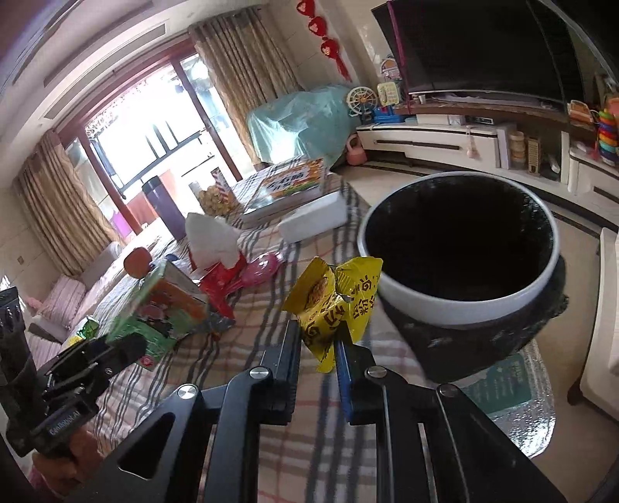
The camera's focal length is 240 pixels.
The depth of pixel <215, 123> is 220.9 centimeters.
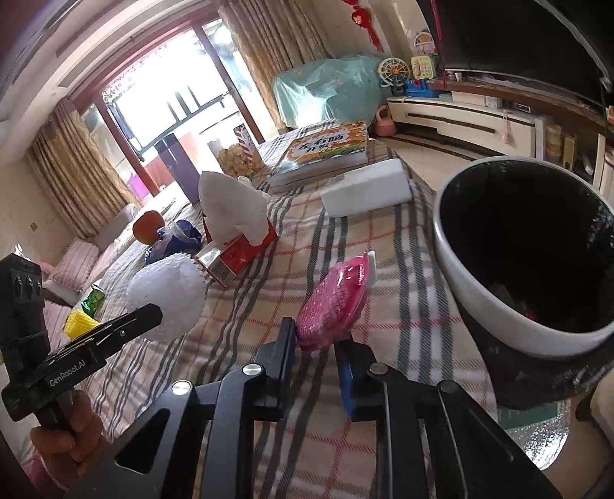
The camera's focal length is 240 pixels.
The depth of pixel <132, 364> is 21.8 centimeters.
